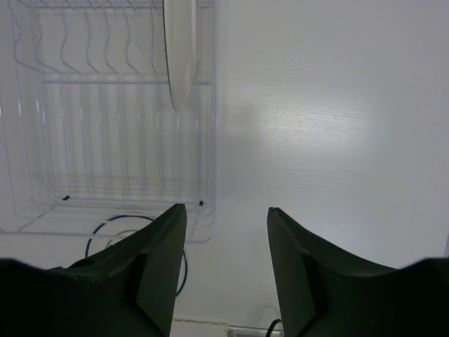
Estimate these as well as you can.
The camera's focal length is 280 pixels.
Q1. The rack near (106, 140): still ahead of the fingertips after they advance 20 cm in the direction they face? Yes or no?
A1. yes

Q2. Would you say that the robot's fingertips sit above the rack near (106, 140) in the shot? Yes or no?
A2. no

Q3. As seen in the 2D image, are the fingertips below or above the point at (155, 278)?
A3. above

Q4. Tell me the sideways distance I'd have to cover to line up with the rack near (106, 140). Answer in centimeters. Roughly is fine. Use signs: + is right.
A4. -20

